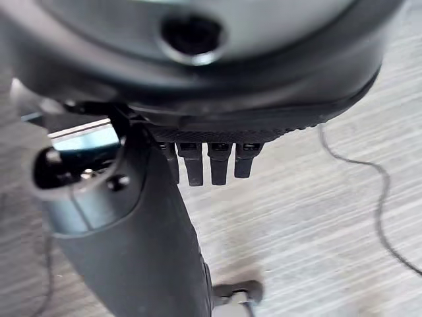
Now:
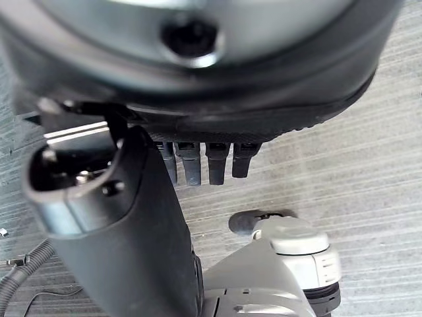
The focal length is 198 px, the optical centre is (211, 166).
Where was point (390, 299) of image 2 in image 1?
out of view
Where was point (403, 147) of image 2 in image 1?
[256, 189]
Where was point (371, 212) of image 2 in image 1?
[240, 249]
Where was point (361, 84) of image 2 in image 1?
on the gripper
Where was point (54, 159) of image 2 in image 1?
on the gripper
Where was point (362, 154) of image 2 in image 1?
[228, 197]
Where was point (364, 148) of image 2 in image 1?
[228, 192]
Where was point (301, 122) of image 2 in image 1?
on the gripper
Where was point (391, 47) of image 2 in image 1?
hidden
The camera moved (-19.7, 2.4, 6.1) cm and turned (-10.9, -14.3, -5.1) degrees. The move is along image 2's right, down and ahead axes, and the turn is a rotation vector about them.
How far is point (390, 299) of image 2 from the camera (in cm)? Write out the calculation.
Same point in image 1: out of view, so can't triangulate
Estimated depth ≈ 49.0 cm
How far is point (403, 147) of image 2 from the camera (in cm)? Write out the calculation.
Same point in image 1: (256, 189)
Lens distortion: small
Corrected for the turn = (256, 189) rotated by (10.9, 14.3, 5.1) degrees = (311, 158)
Shift in x = 311 − 403 = -92 px
Pixels from centre = 311 − 211 = 100 px
Depth = (focal length × move right − pixels from centre × move ahead) / shift = (198 × (-19.7) − 100 × 6.1) / (-92) = (-3900.6 − 610) / (-92) = -4510.6 / (-92) = 49.0 cm
